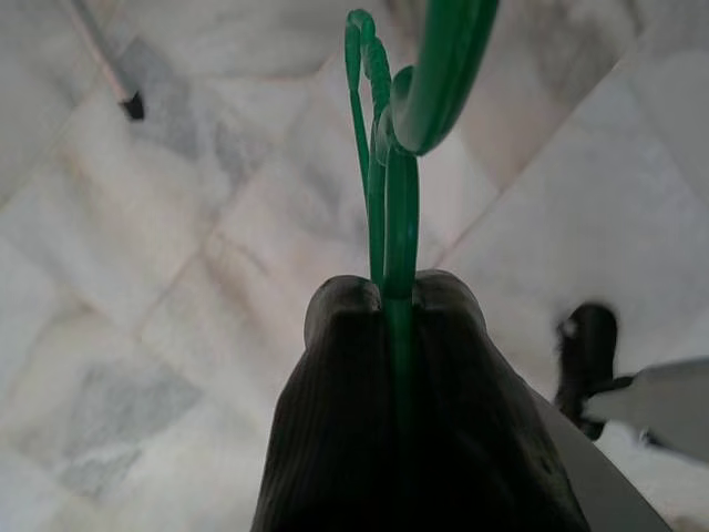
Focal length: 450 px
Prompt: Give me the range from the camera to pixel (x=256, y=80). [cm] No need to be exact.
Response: 63

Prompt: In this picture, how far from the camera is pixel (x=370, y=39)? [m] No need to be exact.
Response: 0.13

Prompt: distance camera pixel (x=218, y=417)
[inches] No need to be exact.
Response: 26

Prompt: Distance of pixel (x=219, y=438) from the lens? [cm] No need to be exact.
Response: 66

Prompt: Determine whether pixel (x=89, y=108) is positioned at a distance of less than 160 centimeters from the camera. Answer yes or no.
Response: yes

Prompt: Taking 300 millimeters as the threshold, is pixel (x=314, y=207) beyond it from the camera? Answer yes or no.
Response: yes

